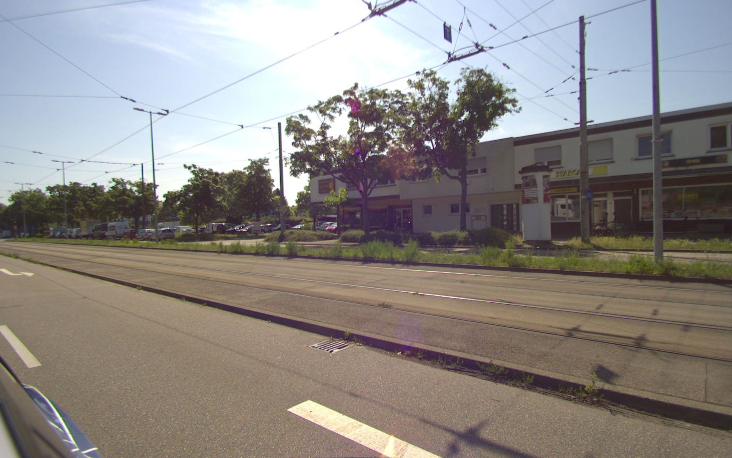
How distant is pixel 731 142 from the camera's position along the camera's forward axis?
20044 millimetres

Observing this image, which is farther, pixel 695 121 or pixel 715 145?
pixel 715 145

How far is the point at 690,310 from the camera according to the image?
5.68m

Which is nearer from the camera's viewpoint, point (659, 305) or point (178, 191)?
point (659, 305)

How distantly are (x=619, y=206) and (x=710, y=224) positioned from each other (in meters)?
4.74

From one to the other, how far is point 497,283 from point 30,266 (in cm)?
2089

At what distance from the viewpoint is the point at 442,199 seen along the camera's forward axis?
33.3 m

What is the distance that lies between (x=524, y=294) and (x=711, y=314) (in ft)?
8.62

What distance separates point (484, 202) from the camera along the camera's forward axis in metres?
30.8

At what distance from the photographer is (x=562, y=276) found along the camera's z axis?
9155 mm

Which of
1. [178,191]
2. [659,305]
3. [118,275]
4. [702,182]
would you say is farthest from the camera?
[178,191]

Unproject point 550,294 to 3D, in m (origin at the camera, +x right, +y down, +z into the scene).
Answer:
(3.62, 1.23, 7.24)

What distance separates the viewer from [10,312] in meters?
7.39

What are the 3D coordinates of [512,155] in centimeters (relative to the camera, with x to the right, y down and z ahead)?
(1092, -500, 2728)

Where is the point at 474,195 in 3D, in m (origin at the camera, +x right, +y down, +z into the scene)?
(9.37, -2.53, 31.29)

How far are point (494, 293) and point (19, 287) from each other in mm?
12889

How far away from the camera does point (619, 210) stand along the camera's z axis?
25669 millimetres

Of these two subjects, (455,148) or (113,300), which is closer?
(113,300)

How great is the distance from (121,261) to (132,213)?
4541 cm

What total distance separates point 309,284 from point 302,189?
59734mm

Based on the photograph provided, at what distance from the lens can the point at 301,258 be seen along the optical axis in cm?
1621

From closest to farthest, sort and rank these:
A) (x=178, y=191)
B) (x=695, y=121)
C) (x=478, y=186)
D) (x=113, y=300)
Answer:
1. (x=113, y=300)
2. (x=695, y=121)
3. (x=478, y=186)
4. (x=178, y=191)

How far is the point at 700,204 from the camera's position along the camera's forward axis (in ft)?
85.1
